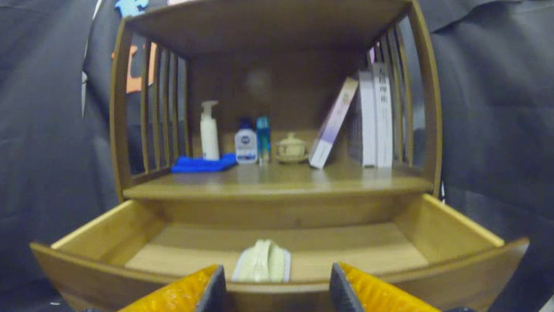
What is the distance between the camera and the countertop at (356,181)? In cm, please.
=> 40.1 centimeters
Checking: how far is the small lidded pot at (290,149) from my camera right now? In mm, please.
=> 621 millimeters
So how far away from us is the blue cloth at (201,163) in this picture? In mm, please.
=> 573 millimeters
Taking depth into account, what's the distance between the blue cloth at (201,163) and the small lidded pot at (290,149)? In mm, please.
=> 221 millimeters
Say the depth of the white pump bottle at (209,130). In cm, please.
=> 62.8 centimeters
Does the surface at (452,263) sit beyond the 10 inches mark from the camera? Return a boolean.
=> false
